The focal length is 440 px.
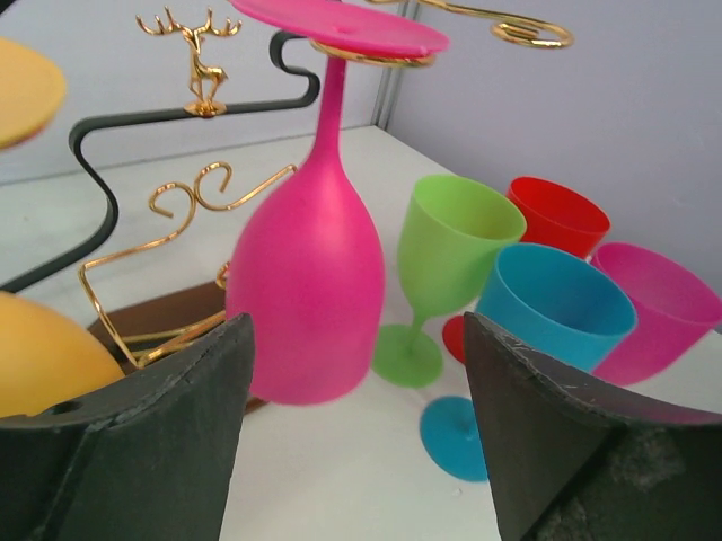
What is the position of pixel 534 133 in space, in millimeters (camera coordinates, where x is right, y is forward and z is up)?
(271, 697, 220)

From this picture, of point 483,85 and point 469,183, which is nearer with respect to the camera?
point 469,183

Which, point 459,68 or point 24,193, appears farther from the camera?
point 459,68

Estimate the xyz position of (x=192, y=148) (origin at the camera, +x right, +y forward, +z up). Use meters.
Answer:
(-0.248, 0.629, 0.177)

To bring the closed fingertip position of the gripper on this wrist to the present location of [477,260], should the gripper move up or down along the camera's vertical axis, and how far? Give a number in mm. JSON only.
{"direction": "up", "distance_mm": 25}

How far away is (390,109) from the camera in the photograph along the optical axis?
34.15 inches

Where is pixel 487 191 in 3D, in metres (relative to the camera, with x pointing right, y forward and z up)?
(0.095, 0.338, 0.062)

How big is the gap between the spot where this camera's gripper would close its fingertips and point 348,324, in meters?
0.052

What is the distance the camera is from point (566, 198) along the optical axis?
377 millimetres

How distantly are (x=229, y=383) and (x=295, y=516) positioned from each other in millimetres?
205

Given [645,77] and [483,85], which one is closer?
[645,77]

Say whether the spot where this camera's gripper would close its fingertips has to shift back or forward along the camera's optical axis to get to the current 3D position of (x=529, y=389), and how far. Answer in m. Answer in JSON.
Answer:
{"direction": "back", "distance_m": 0.058}

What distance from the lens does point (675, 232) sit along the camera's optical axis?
60.6 cm

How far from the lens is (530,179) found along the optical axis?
1.231ft

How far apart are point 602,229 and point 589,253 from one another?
0.025 metres

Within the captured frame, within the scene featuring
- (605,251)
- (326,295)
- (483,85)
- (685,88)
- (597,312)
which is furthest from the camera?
(483,85)

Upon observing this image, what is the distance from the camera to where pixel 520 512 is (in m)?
0.098

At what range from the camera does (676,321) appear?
10.08 inches

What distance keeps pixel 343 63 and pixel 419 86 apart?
2.365 feet

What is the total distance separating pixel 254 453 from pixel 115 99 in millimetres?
458

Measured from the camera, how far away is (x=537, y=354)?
0.351 ft

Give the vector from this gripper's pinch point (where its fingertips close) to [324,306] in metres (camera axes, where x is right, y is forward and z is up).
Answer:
(-0.015, 0.041, 0.003)

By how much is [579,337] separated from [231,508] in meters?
0.233

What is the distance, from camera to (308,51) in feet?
2.225

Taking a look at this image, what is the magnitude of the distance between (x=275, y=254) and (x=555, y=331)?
149mm

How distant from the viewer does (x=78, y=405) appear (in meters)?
0.077

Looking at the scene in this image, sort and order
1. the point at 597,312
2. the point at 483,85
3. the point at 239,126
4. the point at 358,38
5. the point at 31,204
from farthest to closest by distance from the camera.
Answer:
1. the point at 483,85
2. the point at 239,126
3. the point at 31,204
4. the point at 597,312
5. the point at 358,38
